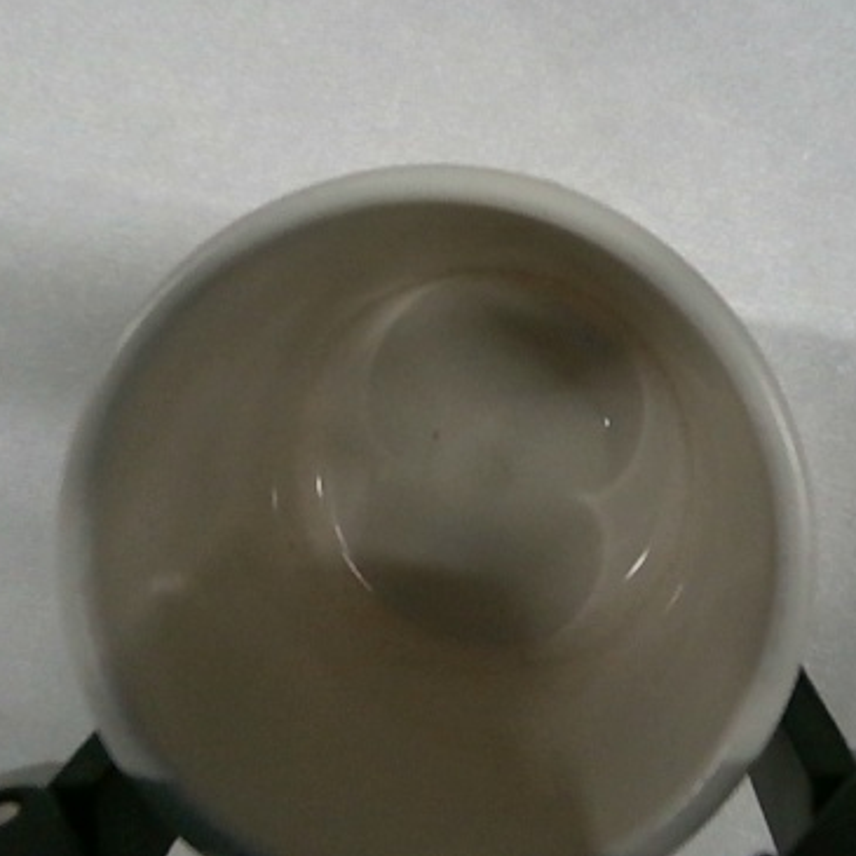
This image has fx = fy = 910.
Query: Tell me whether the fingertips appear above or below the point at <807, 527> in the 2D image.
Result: below
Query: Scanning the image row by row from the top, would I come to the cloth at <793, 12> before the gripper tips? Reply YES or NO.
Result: YES
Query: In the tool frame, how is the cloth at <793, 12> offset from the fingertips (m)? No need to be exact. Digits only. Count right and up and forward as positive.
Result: (0.07, 0.12, 0.04)
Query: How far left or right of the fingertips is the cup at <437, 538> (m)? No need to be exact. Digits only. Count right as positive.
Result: -0.01
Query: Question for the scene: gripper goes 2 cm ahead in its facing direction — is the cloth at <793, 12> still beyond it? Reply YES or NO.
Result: YES
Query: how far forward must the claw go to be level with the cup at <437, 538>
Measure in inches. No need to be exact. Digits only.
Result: 1
